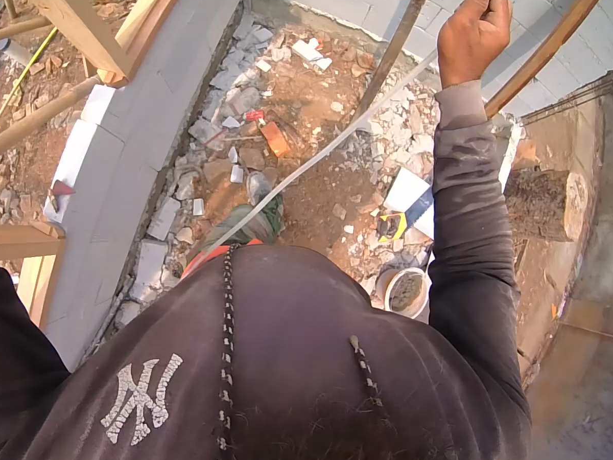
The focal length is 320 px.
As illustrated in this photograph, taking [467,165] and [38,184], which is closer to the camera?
[467,165]

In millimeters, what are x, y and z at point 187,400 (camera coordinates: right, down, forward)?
(-68, 109, 167)

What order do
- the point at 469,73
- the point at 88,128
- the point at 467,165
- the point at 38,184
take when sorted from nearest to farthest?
the point at 469,73
the point at 467,165
the point at 88,128
the point at 38,184

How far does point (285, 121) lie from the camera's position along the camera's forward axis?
1.477m

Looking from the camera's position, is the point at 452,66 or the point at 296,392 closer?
the point at 296,392

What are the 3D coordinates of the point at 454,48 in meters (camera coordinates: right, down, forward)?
(0.173, -0.186, 0.274)

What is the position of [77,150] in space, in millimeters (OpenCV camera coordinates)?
(-575, -204, 629)

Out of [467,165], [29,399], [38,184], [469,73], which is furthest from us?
[38,184]

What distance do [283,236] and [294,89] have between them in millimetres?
759

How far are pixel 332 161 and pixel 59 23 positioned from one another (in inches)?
48.36

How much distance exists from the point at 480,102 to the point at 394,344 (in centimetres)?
27.8

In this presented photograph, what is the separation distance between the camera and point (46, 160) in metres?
1.176

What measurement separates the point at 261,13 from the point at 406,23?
1.063 m

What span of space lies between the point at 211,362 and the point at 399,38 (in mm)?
1024

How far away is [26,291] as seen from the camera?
0.587m

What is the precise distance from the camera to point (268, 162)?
4.605 feet

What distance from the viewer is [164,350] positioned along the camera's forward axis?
0.208 meters

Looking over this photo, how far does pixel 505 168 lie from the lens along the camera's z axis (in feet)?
5.103

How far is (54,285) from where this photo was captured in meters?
0.636

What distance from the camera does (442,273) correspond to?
1.275 ft

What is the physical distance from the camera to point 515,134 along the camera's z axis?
1587 mm

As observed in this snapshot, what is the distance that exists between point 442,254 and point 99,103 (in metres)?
0.836
